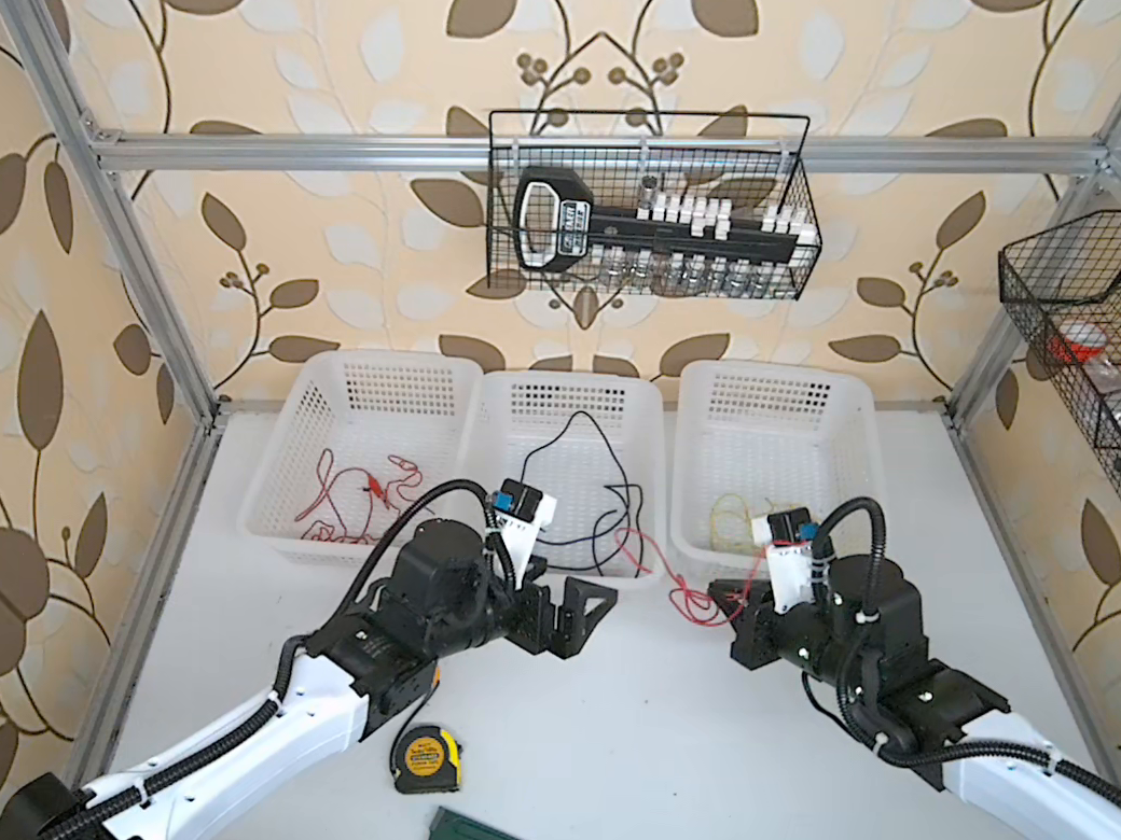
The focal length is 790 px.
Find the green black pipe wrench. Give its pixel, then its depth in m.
(455, 837), 0.818 m
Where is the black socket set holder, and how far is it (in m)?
(558, 221), 0.853 m
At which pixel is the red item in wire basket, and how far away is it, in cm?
(1077, 344), 81.8 cm
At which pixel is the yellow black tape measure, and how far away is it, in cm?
(430, 759), 85.2 cm
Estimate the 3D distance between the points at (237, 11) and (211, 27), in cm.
3.6
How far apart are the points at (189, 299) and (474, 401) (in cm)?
43.3
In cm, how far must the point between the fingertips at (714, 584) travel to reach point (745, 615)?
10.7
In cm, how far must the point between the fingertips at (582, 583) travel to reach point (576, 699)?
21.7
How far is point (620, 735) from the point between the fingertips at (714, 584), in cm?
22.2
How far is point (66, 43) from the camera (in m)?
0.862
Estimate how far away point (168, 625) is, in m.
1.008
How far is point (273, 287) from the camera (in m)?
1.101
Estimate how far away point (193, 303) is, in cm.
112.4
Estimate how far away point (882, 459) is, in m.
1.021
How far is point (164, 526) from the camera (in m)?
1.148
